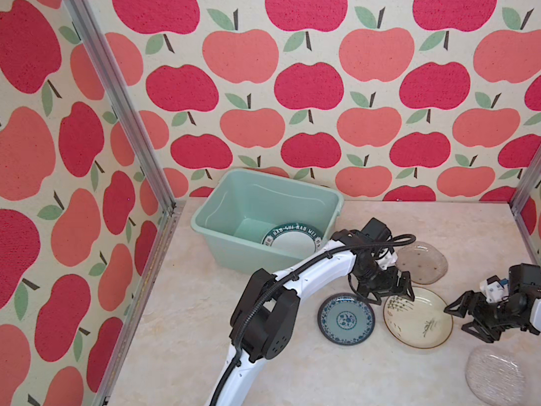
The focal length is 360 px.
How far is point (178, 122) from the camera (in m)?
1.041
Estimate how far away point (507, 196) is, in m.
1.259
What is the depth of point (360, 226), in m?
1.177
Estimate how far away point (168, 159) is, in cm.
112.8
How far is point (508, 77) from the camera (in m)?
0.953
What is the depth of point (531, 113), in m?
1.021
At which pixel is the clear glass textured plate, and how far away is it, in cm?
(498, 377), 86.9 cm
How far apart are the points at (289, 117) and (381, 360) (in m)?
0.704
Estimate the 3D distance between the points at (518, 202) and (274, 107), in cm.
86.5
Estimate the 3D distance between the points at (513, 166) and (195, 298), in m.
1.050
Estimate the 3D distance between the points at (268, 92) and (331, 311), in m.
0.614
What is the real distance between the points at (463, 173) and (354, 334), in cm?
64.5
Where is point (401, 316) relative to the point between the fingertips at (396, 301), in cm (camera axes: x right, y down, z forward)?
2.2, 4.8, 4.4
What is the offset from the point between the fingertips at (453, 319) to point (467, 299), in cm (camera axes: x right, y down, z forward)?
0.6, -6.0, -7.3
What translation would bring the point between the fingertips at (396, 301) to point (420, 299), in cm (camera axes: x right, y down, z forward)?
7.9, 0.7, 6.8
